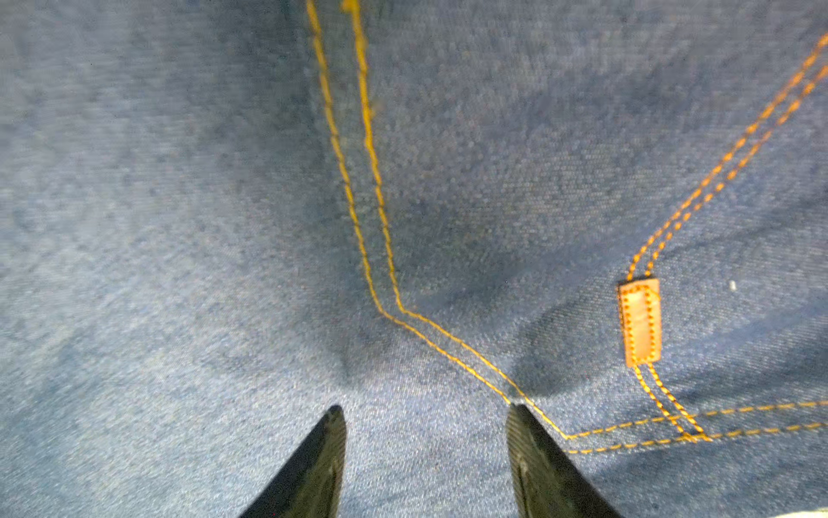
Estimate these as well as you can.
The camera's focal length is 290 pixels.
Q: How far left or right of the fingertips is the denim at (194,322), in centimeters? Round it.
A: 8 cm to the left
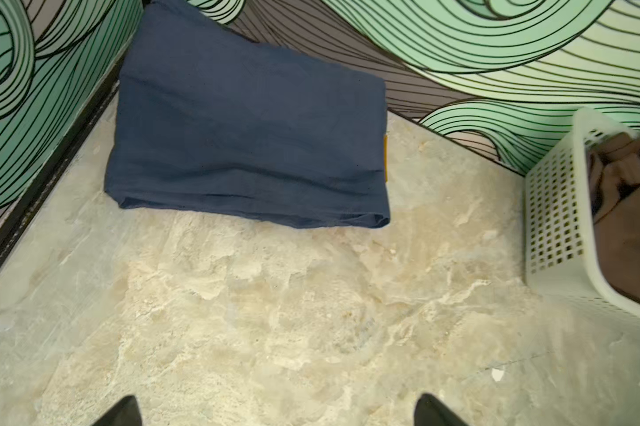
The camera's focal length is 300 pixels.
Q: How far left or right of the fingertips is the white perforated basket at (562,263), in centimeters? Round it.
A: 34 cm to the right
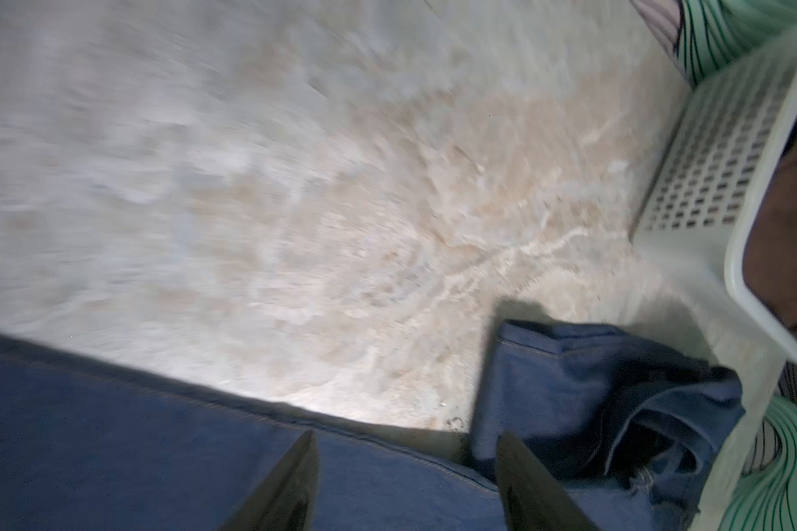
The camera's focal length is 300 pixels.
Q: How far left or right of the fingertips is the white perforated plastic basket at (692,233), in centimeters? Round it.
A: 25 cm to the right
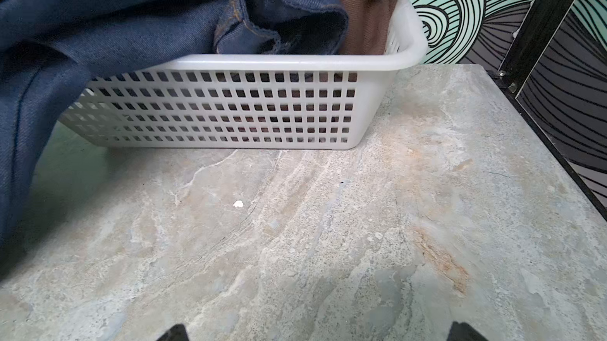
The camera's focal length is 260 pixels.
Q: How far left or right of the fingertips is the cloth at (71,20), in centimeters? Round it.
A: 13 cm to the left
